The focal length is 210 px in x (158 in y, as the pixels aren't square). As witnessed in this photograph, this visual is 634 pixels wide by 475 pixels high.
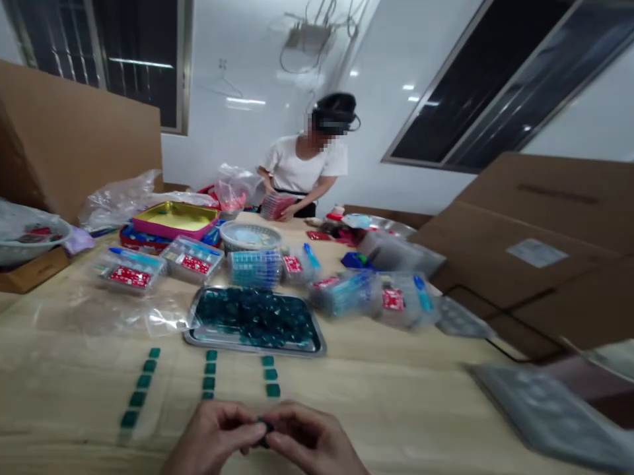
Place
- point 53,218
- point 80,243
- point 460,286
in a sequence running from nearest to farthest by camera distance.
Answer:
1. point 53,218
2. point 80,243
3. point 460,286

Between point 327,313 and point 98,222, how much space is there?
0.805 meters

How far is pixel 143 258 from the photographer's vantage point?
1.257 feet

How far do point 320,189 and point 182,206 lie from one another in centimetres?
76.4

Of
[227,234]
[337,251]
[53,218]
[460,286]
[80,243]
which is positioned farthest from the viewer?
[337,251]

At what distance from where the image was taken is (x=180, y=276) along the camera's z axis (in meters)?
0.487

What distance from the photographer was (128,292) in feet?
1.218

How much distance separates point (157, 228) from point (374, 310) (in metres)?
0.701

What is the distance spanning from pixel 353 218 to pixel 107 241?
1098 millimetres

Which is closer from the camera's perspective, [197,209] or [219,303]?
[219,303]

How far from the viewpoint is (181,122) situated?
4.684 ft

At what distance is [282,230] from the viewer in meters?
1.079

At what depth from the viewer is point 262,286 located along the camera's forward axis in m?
0.577

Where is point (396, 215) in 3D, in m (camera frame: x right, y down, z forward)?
(0.801, -0.330, 2.840)

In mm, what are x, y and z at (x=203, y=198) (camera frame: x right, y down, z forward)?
(-425, -206, 718)

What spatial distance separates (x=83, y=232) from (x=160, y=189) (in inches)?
23.80

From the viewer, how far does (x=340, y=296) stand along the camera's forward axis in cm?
55.2

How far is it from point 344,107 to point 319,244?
0.748 m

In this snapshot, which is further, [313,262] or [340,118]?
[340,118]

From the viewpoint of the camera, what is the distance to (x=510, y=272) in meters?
0.836

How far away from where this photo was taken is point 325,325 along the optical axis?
1.833 ft

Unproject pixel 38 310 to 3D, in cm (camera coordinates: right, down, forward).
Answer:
(-56.3, 21.1, 25.0)

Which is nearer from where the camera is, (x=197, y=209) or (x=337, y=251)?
(x=197, y=209)
